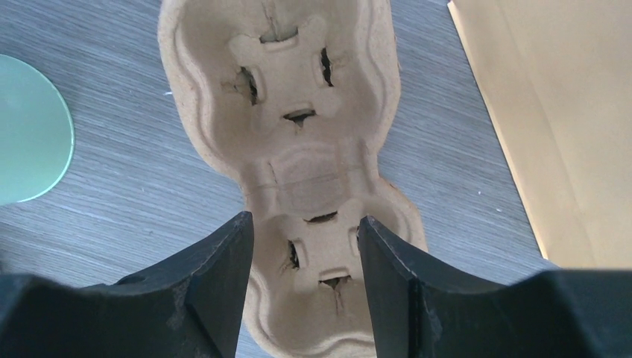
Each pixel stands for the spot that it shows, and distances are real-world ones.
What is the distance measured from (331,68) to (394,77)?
3.8 cm

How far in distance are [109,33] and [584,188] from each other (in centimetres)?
31.6

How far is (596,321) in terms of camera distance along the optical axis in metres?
0.031

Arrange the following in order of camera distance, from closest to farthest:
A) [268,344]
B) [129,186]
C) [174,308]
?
[174,308] → [268,344] → [129,186]

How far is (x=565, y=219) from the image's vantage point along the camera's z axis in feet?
0.693

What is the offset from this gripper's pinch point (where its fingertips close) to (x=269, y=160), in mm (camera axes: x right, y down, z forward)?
(-18, -29, 10)

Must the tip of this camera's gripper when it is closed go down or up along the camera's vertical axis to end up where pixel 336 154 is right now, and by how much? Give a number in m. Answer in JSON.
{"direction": "up", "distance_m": 0.032}

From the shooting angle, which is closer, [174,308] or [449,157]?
[174,308]

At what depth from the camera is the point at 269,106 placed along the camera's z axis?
18.6 centimetres

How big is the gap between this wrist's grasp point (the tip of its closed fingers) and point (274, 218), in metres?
0.027

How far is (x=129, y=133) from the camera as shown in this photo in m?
0.232

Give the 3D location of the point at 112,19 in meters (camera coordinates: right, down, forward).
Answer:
(-0.136, -0.112, 0.218)

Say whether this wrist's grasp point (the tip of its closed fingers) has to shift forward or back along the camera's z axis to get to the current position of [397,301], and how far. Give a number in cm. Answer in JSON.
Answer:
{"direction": "back", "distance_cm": 6.5}

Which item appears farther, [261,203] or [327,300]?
[327,300]

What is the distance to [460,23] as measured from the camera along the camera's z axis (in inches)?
8.70

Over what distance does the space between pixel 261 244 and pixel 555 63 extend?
0.178 metres

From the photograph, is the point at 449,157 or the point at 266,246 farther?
the point at 449,157

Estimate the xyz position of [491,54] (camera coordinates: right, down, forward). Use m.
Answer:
(0.115, -0.082, 0.204)

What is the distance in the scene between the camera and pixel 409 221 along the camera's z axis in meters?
0.156

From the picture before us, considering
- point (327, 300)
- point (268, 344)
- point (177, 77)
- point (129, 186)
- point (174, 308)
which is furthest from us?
point (129, 186)

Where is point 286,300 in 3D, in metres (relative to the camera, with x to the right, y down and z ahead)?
(-0.015, 0.071, 0.195)

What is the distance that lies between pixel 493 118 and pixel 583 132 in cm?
7.3

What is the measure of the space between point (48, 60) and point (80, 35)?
0.029 metres

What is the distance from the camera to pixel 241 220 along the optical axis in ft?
0.434

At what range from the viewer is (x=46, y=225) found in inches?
9.53

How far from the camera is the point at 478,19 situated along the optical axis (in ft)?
0.659

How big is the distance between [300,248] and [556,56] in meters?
0.174
